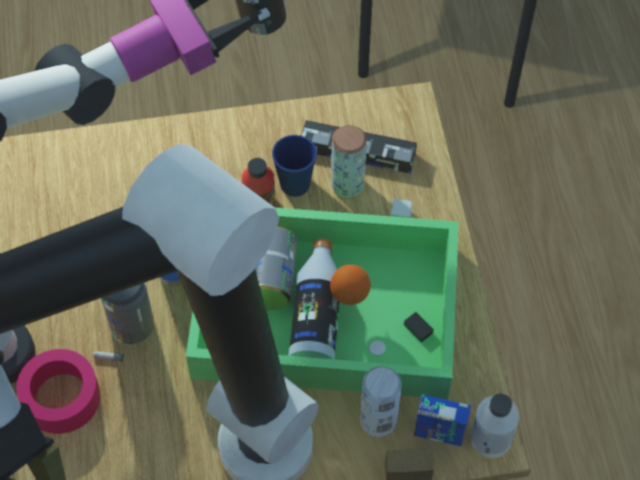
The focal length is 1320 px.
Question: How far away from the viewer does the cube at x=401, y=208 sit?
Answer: 6.8 ft.

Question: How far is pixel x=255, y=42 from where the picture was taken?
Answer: 11.3 ft.

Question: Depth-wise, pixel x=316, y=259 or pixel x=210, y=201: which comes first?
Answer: Pixel x=210, y=201.

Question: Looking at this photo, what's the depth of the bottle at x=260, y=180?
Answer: 6.6 ft.

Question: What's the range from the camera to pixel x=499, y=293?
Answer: 10.0 ft.

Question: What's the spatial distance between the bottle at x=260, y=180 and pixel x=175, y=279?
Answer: 0.7 ft.

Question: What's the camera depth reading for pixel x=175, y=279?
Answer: 6.6 ft.

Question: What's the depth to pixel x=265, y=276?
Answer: 6.4 ft.

